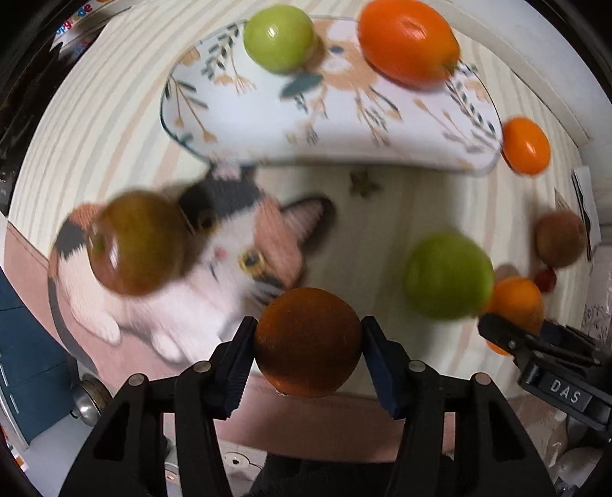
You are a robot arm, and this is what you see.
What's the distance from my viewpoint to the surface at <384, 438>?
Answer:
146 mm
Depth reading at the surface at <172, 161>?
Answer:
140 mm
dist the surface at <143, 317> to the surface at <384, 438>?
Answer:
213 mm
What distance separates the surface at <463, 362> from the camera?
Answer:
152 mm
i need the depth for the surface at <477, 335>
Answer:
153 mm
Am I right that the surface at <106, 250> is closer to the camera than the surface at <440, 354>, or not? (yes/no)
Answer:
yes
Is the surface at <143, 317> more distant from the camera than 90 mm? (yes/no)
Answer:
yes
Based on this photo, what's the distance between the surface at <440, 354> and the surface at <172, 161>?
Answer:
249 mm
